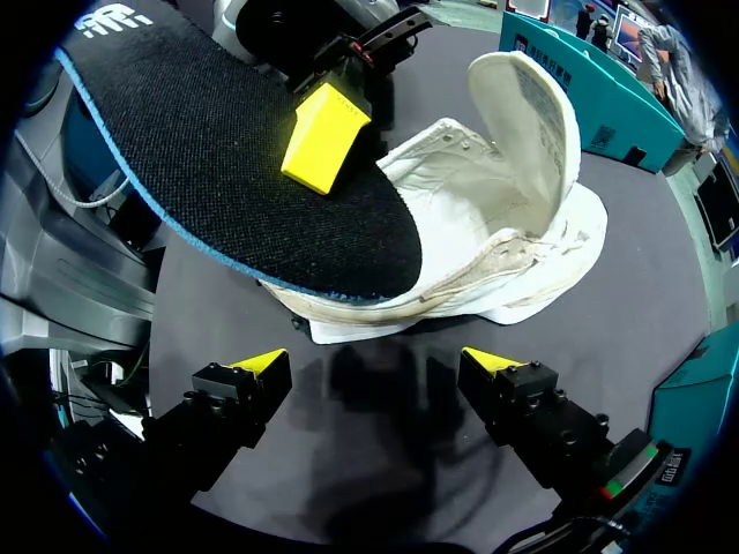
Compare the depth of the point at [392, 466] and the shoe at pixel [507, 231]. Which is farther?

the point at [392, 466]

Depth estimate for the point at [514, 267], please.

10 cm

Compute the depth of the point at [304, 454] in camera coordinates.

15 cm

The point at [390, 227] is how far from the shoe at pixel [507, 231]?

5 cm

